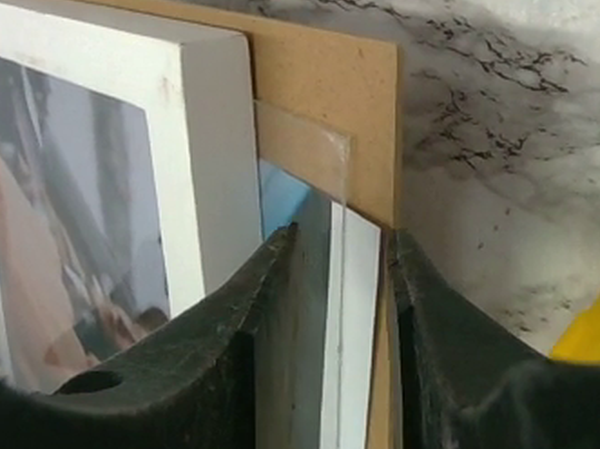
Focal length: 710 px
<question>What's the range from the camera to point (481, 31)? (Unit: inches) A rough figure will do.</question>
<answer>7 in</answer>
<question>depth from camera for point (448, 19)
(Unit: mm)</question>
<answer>185 mm</answer>
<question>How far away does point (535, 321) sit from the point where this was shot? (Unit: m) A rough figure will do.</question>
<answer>0.18 m</answer>
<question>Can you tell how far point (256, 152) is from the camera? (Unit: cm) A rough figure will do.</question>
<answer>19 cm</answer>
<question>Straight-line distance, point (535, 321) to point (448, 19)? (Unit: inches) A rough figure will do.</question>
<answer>3 in</answer>
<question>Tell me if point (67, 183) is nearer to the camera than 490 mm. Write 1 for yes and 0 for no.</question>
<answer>1</answer>
